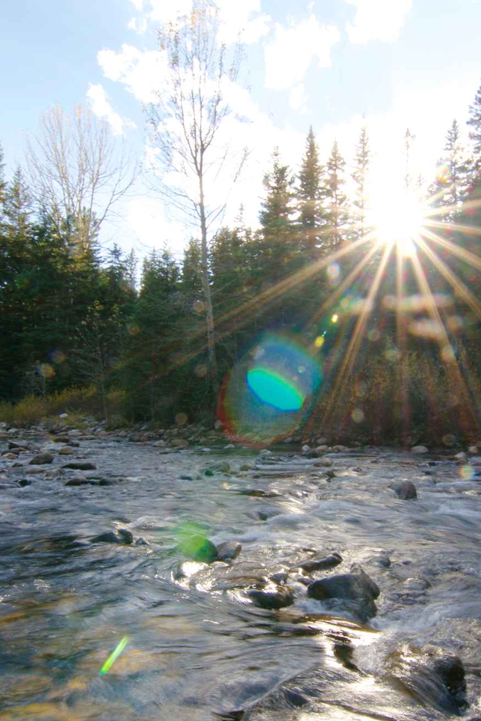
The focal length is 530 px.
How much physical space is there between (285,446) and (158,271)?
42.1 ft

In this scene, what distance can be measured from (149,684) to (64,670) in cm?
38

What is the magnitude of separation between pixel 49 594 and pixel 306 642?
164 cm

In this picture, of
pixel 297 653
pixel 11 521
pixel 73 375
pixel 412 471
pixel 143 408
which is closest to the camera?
pixel 297 653

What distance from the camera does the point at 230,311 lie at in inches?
744

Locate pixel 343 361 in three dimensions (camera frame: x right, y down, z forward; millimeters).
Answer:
(3258, 68, 16453)

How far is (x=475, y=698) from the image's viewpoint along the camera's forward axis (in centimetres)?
194

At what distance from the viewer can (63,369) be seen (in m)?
29.6

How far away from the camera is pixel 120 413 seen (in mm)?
20486

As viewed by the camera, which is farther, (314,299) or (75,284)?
(75,284)

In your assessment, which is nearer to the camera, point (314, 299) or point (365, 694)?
point (365, 694)

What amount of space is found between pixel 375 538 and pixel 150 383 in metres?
14.9

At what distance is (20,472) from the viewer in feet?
29.6

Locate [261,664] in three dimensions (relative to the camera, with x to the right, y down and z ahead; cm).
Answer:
(10, 138, 228)

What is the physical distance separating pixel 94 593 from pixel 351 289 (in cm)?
2189

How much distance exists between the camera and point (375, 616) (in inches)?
114

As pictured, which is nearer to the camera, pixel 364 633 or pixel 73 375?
pixel 364 633

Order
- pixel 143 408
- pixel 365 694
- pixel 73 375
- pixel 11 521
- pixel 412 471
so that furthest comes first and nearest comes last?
1. pixel 73 375
2. pixel 143 408
3. pixel 412 471
4. pixel 11 521
5. pixel 365 694

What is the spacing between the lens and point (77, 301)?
3213cm

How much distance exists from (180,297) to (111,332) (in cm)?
895

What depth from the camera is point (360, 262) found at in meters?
25.5

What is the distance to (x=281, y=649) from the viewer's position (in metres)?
2.43

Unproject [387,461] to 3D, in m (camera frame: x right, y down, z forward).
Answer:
(2.94, 2.03, 10.23)
